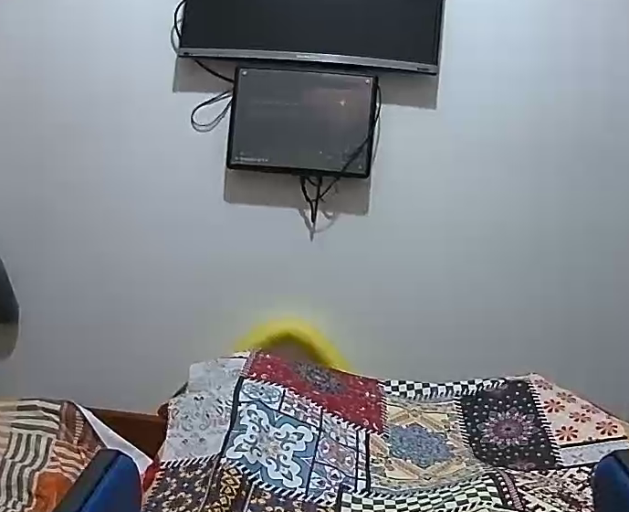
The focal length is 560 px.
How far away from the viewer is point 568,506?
619mm

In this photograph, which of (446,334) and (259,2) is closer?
(259,2)

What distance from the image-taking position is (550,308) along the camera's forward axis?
64.65 inches

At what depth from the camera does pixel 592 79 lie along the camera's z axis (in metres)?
1.543

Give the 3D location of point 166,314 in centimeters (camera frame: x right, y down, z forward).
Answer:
(-45.1, 17.3, 166.0)

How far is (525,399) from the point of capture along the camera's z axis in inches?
37.15

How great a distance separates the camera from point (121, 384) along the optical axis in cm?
169.2

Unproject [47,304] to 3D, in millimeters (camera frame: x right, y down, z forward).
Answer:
(-863, 142, 1656)

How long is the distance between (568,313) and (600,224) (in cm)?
30.2

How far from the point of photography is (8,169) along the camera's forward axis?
1.600 m

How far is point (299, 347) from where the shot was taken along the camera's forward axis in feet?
5.459

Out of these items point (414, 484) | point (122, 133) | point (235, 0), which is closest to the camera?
point (414, 484)

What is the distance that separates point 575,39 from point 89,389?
190.4 centimetres

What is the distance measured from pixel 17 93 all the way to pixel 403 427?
5.010ft

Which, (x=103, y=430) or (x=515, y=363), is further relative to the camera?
(x=515, y=363)

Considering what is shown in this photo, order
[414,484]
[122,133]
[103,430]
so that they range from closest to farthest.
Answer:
[414,484] → [103,430] → [122,133]

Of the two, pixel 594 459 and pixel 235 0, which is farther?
pixel 235 0

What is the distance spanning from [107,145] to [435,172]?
97.8 centimetres

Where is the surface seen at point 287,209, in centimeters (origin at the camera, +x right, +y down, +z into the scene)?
(-7.9, -13.3, 161.7)

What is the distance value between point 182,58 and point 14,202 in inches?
27.38

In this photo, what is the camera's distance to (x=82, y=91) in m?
1.575

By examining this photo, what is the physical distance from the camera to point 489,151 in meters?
1.583

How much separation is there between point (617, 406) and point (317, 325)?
1.080 m
